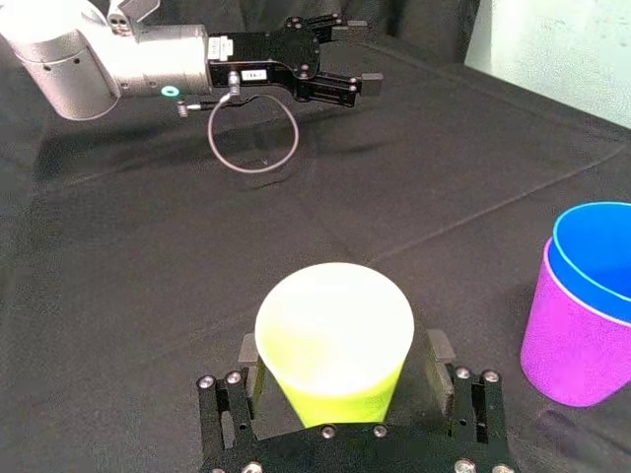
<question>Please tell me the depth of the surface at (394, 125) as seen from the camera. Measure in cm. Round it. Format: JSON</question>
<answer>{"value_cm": 46}</answer>
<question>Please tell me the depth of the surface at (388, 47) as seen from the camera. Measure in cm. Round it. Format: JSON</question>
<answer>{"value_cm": 67}</answer>
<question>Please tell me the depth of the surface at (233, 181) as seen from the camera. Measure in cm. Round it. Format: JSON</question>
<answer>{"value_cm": 39}</answer>
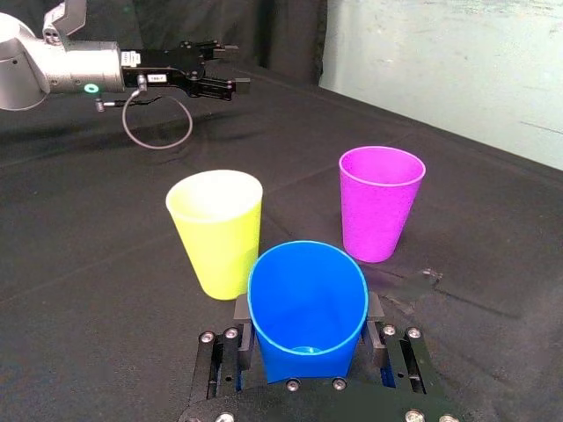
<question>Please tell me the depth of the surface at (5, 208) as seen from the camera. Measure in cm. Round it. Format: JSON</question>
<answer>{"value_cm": 36}</answer>
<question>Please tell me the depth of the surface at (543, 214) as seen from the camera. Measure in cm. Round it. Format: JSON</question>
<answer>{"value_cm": 35}</answer>
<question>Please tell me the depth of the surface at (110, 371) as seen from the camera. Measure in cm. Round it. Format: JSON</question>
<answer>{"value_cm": 22}</answer>
